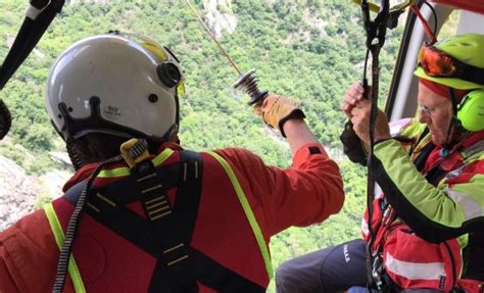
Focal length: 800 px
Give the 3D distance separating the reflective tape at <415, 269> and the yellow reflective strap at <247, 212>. 64.5 centimeters
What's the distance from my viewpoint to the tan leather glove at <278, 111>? 199.2 centimeters
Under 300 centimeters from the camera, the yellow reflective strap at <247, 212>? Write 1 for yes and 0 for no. 1
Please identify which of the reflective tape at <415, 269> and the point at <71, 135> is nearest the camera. The point at <71, 135>
